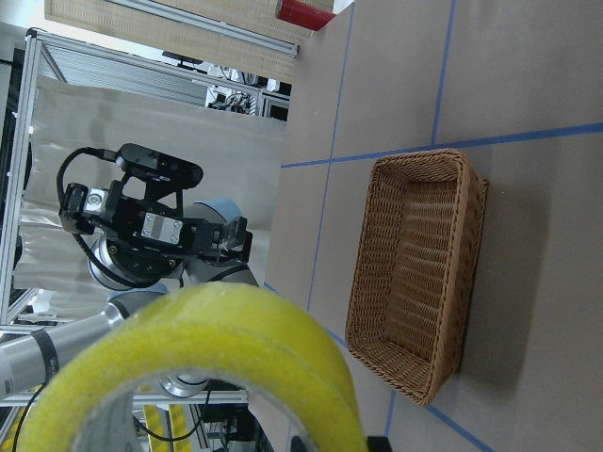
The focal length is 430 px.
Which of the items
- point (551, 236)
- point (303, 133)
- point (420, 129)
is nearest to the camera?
point (551, 236)

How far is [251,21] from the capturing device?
1.826m

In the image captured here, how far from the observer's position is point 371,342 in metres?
0.751

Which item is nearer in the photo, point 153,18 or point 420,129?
point 420,129

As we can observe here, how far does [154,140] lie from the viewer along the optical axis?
6.299 ft

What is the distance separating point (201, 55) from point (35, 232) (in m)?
1.053

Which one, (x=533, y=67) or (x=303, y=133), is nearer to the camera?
(x=533, y=67)

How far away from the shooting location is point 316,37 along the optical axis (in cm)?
131.6

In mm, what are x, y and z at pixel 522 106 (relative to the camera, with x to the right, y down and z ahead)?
(284, -152, 559)

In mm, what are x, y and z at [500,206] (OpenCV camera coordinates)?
(262, -23, 572)

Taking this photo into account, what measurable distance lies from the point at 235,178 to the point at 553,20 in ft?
5.283

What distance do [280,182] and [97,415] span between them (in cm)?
136.0

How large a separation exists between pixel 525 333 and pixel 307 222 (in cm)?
73.6

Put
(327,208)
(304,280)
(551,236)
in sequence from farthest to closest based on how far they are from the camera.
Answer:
(304,280) → (327,208) → (551,236)

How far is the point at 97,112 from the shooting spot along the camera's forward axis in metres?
1.869

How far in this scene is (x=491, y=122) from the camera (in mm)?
607

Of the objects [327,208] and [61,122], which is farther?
[61,122]

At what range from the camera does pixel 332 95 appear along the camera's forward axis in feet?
3.749

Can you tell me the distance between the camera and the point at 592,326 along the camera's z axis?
44.1 centimetres

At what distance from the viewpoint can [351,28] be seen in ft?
3.540

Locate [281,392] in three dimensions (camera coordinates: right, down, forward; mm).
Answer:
(-5, 43, 110)

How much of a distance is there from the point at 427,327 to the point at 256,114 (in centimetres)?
162.9

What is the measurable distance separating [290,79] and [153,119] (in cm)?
64.6
